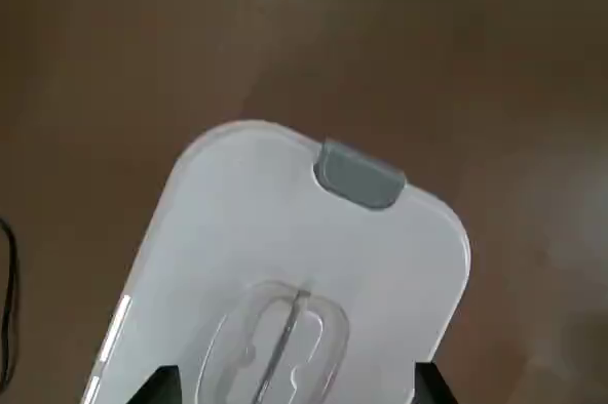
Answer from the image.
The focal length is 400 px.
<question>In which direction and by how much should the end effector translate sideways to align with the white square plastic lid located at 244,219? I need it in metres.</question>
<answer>The lateral move that lines the hand up with the white square plastic lid located at 244,219 is 0.047 metres to the left.</answer>
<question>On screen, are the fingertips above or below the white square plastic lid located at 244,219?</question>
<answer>In the image, the fingertips are below the white square plastic lid located at 244,219.</answer>
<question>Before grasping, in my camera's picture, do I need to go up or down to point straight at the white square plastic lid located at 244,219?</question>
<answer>In the wrist camera image, pointing straight at the white square plastic lid located at 244,219 requires the gripper to move up.</answer>
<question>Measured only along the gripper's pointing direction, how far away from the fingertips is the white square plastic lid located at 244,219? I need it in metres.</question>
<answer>Along the tool axis, the white square plastic lid located at 244,219 sits beyond the tool tip by 0.129 metres.</answer>
